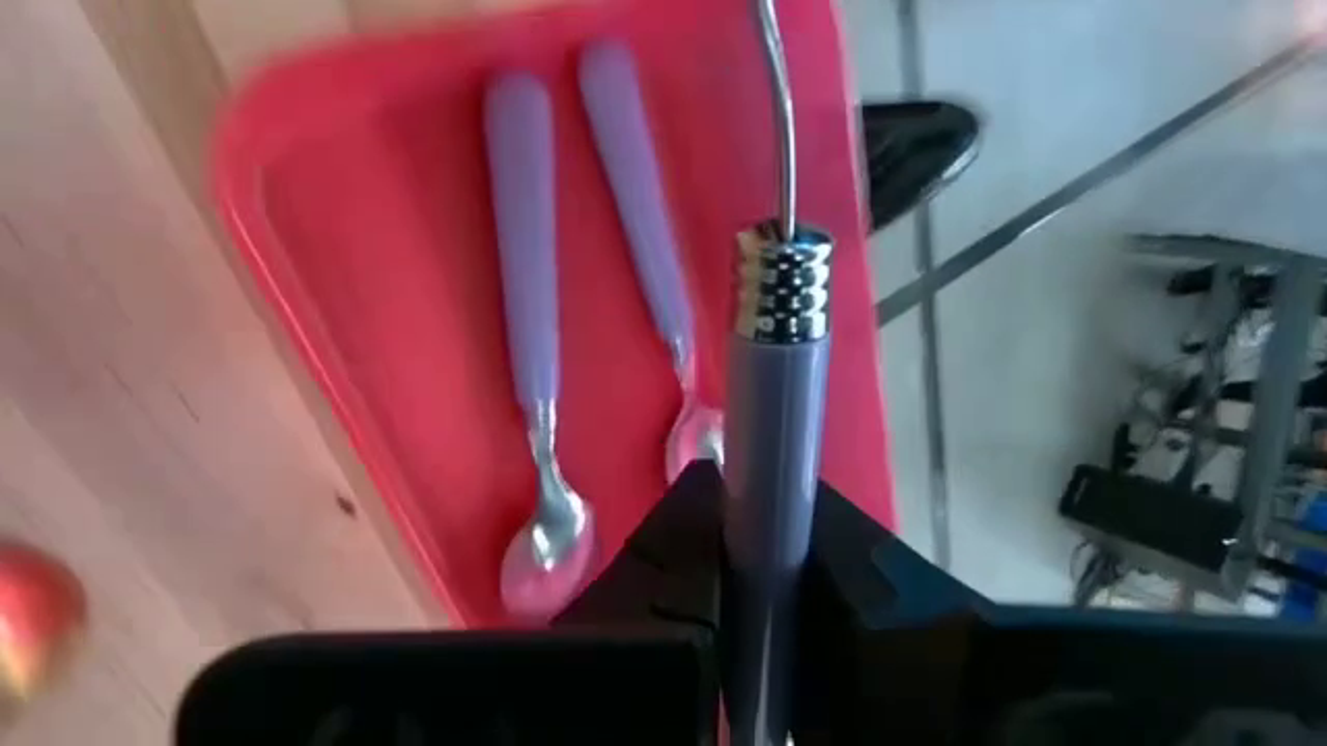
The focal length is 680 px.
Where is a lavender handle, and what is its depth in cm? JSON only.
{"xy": [519, 112], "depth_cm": 17.2}
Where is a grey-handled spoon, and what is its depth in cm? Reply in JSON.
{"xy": [550, 552], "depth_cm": 20.4}
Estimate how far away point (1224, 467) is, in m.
3.22
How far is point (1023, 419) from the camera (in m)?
2.56
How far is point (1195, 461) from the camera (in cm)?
322.8
